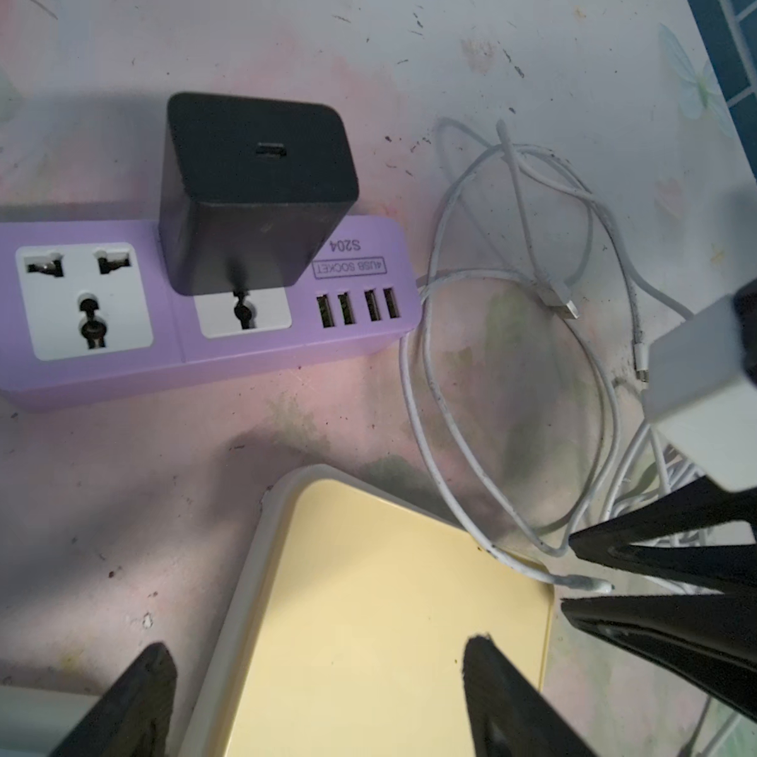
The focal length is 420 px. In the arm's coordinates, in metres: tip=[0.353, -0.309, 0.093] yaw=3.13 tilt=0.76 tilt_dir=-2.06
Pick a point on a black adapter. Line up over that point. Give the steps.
Black adapter: pixel (262, 190)
Going straight down, the gripper lands at: (264, 602)
Error right in the picture ≈ -0.017 m
Error up in the picture ≈ 0.100 m
Picture right, in the arm's axes = (cos(yaw), sin(yaw)) = (cos(3.13), sin(3.13)) = (-1.000, 0.012)
Picture up, in the arm's axes = (-sin(yaw), cos(yaw)) = (-0.012, -1.000)
Move = error right × picture right + error up × picture up = -0.017 × (-1.000, 0.012) + 0.100 × (-0.012, -1.000) = (0.016, -0.100) m
Goal = tip + move = (0.353, -0.309) + (0.016, -0.100) = (0.369, -0.409) m
Distance to move = √(0.016² + (-0.100)²) = 0.101 m
Lined up before moving (within 0.02 m)? 0.101 ≥ 0.02, so no
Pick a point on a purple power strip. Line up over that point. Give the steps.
Purple power strip: pixel (362, 261)
Going straight down, the gripper lands at: (264, 602)
Error right in the picture ≈ 0.038 m
Error up in the picture ≈ 0.116 m
Picture right, in the arm's axes = (cos(yaw), sin(yaw)) = (cos(3.13), sin(3.13)) = (-1.000, 0.012)
Picture up, in the arm's axes = (-sin(yaw), cos(yaw)) = (-0.012, -1.000)
Move = error right × picture right + error up × picture up = 0.038 × (-1.000, 0.012) + 0.116 × (-0.012, -1.000) = (-0.039, -0.116) m
Goal = tip + move = (0.353, -0.309) + (-0.039, -0.116) = (0.314, -0.425) m
Distance to move = √((-0.039)² + (-0.116)²) = 0.122 m
Lined up before moving (within 0.02 m)? 0.122 ≥ 0.02, so no
